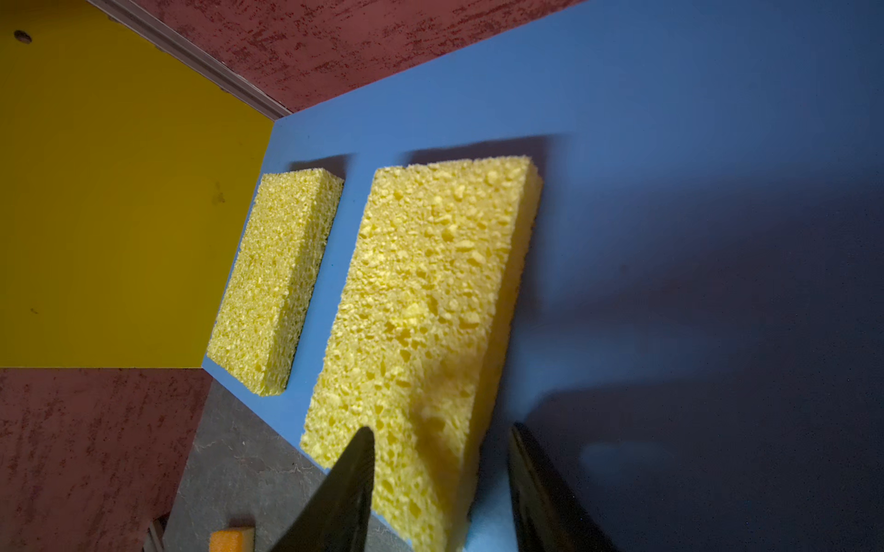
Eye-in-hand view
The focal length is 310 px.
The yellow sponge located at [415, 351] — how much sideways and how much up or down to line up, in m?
left: 0.006 m, up: 0.013 m
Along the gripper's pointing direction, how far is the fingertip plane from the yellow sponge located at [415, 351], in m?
0.024 m
